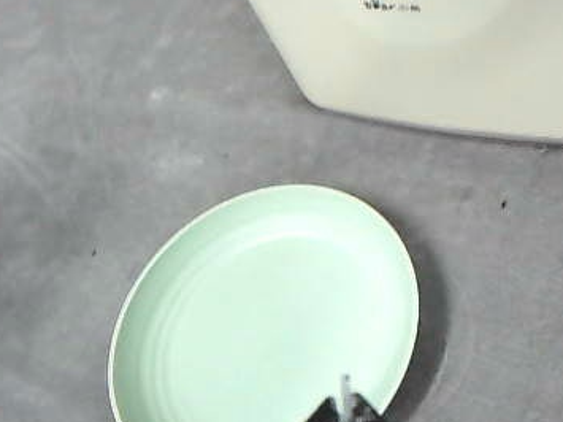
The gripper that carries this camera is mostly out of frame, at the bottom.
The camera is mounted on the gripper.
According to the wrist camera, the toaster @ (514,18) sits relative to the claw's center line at 64 mm up.
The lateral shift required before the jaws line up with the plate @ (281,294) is 40 mm to the left.
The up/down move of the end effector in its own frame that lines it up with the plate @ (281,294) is 100 mm down.
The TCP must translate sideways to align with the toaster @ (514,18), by 81 mm to the right.
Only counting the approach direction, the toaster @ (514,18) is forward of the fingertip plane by 248 mm.
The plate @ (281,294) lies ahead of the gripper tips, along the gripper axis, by 298 mm.
